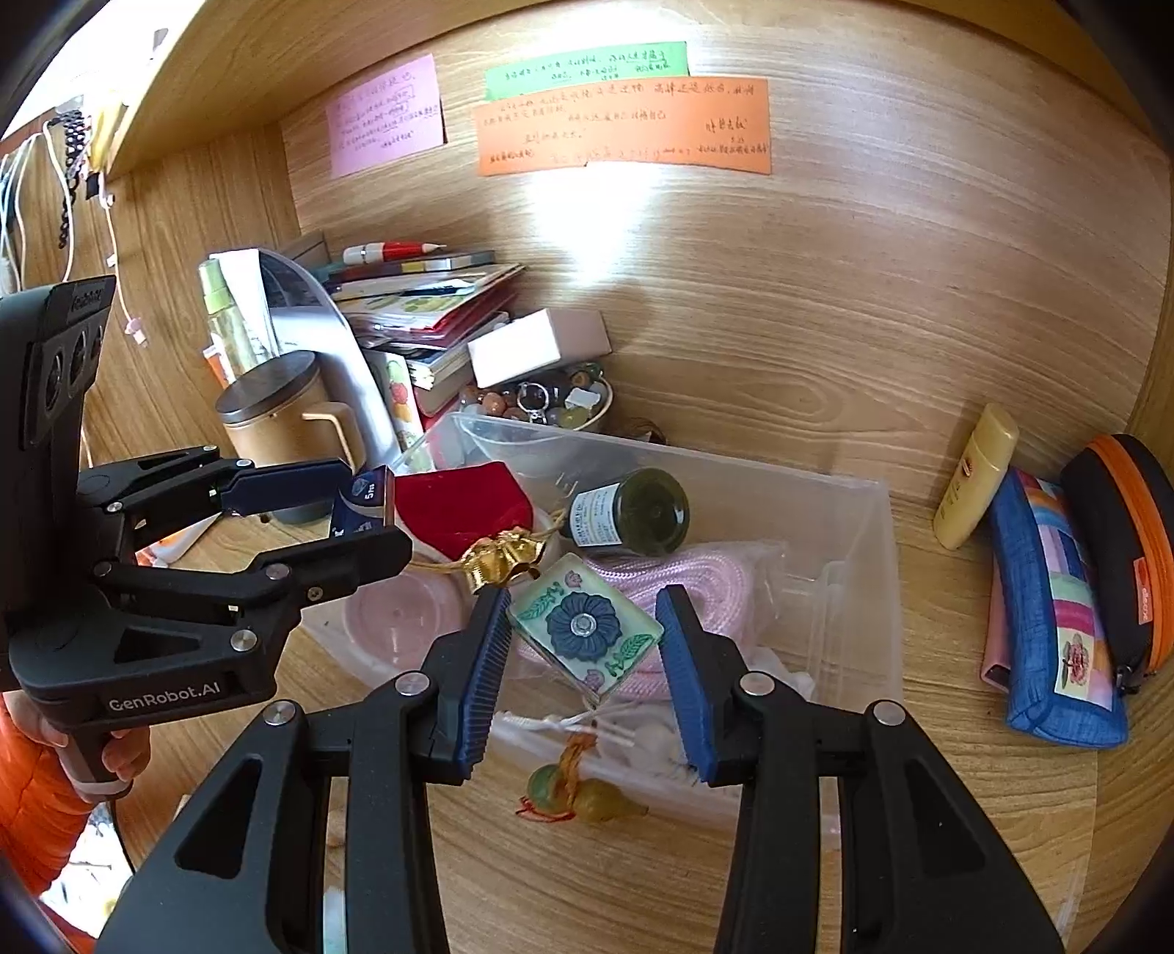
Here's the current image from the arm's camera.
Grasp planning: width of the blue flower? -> 0.7 inches
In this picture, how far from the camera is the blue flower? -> 4.4 inches
